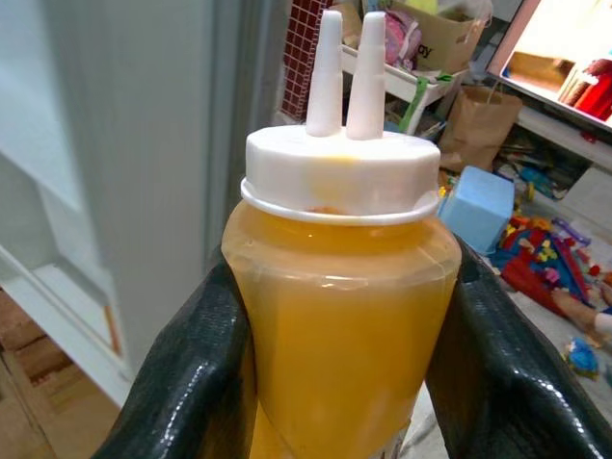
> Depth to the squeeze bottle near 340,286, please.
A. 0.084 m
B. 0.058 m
B
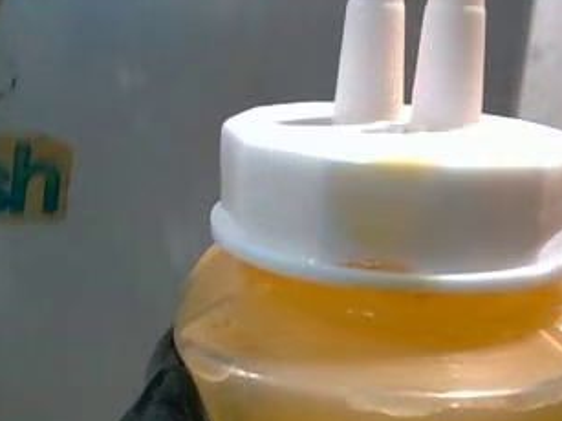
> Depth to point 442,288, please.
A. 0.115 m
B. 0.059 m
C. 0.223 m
B
